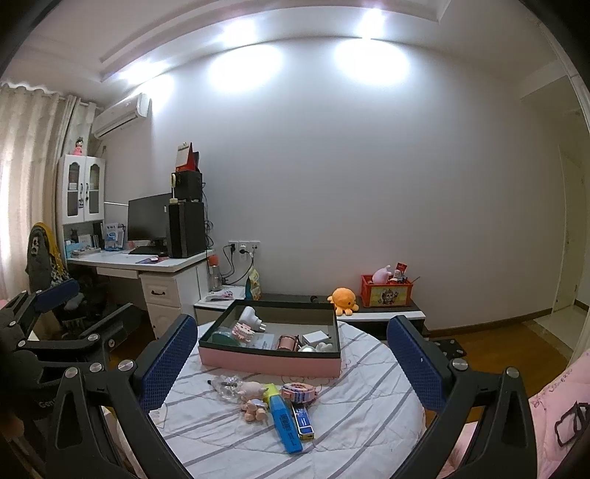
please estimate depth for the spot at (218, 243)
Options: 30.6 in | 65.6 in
65.6 in
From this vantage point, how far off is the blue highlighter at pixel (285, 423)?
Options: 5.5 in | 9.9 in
9.9 in
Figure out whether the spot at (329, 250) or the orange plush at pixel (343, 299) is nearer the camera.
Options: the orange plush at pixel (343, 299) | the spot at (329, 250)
the orange plush at pixel (343, 299)
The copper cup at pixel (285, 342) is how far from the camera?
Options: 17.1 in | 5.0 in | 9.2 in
17.1 in
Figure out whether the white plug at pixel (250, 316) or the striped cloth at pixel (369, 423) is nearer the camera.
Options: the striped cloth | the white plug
the striped cloth
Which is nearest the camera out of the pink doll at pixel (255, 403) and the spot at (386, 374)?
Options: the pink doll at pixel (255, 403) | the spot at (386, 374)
the pink doll at pixel (255, 403)
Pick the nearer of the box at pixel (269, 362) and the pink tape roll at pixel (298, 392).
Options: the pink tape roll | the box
the pink tape roll
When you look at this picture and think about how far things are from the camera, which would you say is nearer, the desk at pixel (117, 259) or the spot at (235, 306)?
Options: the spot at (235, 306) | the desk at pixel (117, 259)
the spot at (235, 306)
